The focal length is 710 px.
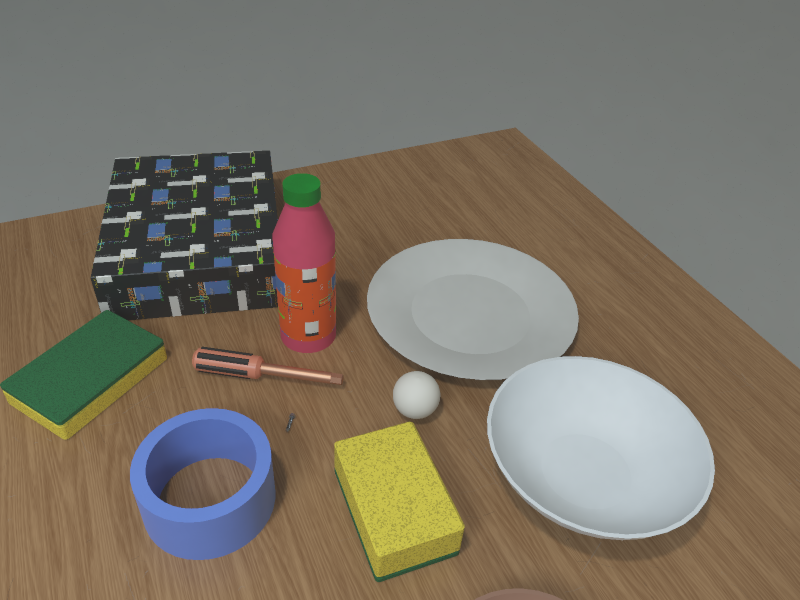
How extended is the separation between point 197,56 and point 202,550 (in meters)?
3.17

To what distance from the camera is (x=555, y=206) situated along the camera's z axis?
85.9cm

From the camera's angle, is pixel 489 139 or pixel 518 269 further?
pixel 489 139

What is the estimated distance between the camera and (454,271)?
2.444ft

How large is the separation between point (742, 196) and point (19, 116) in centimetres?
275.7

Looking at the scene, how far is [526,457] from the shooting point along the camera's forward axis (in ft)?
1.86

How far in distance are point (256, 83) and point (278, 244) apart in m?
2.71

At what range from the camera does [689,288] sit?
753 mm

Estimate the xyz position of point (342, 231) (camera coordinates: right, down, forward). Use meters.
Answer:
(-0.065, -0.077, 0.798)

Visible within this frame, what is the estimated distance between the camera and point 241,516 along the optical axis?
48.2cm

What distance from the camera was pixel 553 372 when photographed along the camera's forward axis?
1.964 feet

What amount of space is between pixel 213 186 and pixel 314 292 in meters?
0.22

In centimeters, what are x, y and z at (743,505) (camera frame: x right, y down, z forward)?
(26.8, 16.0, 55.2)

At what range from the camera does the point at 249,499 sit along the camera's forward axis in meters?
0.48

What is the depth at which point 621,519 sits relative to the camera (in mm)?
529

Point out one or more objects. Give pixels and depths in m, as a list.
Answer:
- sponge (397, 501): 0.496 m
- box (187, 236): 0.684 m

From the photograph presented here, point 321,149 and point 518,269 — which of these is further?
point 321,149

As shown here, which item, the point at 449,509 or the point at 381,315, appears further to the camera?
the point at 381,315
